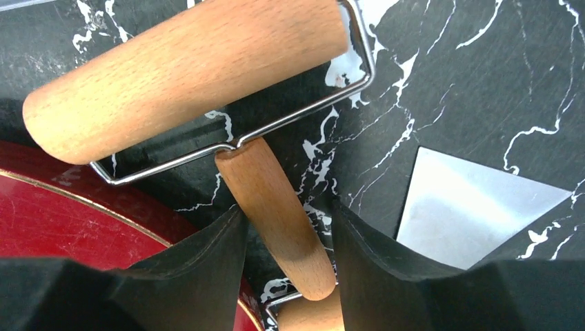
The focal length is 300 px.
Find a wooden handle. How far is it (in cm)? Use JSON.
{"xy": [252, 174], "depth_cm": 11.6}
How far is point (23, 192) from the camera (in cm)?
14.3
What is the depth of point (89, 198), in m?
0.12
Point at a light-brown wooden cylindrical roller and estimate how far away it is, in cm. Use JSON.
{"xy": [234, 45], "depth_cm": 8.5}
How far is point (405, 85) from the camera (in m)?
0.12
